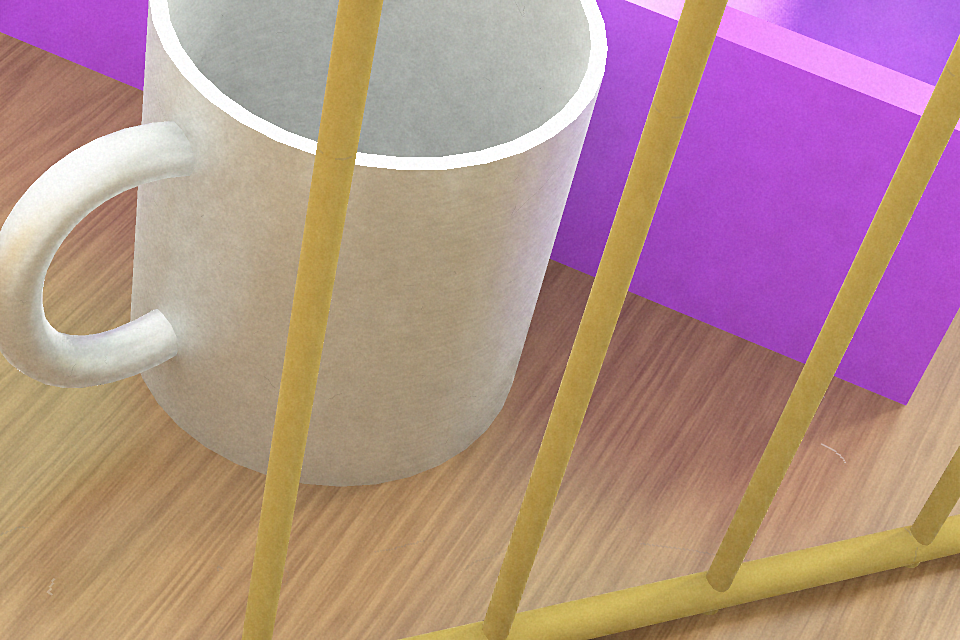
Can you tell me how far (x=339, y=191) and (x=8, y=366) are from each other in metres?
0.163

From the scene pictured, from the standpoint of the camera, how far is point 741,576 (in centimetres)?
36.3

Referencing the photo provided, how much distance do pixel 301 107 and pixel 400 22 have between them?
0.103 feet

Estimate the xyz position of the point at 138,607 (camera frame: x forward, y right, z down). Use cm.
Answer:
(34.5, -6.3, 5.3)

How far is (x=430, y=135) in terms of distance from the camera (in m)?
0.403

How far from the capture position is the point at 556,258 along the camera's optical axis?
425 millimetres

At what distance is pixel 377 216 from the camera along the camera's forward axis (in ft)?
1.036

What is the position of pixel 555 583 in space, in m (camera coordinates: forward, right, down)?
(0.366, 0.015, 0.052)

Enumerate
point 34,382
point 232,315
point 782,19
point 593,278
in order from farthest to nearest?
point 782,19, point 593,278, point 34,382, point 232,315

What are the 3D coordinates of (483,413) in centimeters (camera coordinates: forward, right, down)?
(38.0, 0.1, 1.9)

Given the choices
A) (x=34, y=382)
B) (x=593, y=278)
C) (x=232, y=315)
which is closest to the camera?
(x=232, y=315)

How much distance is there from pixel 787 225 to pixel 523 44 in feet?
0.230

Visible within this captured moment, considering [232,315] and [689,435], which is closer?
[232,315]

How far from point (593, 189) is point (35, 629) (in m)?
0.152

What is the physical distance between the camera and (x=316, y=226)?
24.1cm

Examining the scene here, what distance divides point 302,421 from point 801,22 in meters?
0.270

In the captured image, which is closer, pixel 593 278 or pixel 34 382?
pixel 34 382

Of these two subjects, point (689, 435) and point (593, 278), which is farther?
point (593, 278)

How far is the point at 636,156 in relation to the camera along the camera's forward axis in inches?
10.10

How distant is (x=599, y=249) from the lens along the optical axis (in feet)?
1.371

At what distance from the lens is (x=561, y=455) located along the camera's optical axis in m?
0.303

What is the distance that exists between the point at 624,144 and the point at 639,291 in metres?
0.041

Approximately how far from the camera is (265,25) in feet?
1.242
